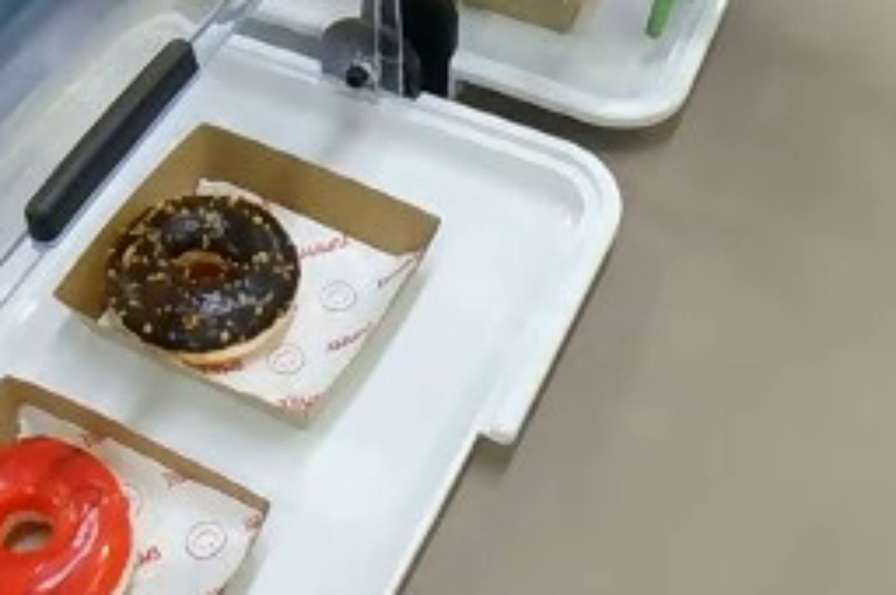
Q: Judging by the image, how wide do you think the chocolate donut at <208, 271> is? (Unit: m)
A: 0.089 m
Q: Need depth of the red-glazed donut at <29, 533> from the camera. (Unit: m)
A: 0.509 m
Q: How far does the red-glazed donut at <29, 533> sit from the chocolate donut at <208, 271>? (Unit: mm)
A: 152 mm
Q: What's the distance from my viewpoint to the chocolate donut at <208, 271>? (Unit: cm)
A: 58.9 cm
